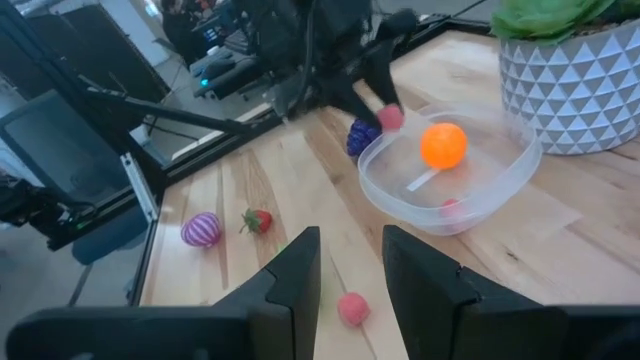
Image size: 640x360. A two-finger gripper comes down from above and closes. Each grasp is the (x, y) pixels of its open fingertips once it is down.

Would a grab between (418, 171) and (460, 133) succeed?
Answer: Yes

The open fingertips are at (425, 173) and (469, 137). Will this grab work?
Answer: Yes

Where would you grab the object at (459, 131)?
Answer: [[414, 160], [476, 145]]

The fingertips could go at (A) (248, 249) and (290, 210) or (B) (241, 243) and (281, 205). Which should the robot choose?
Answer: B

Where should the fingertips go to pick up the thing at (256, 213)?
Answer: [[242, 231], [279, 218]]

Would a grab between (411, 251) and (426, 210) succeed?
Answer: Yes

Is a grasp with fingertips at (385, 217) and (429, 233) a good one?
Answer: No

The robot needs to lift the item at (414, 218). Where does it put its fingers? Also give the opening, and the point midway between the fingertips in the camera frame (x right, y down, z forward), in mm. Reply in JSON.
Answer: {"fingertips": [[379, 240], [407, 197]], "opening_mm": 62, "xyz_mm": [77, 38, 343]}

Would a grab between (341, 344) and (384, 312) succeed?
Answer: No

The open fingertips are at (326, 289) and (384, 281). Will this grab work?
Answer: No

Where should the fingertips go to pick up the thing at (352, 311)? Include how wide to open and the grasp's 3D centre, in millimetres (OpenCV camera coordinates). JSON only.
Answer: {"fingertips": [[335, 327], [375, 296]], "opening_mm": 47, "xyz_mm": [33, 122, 304]}

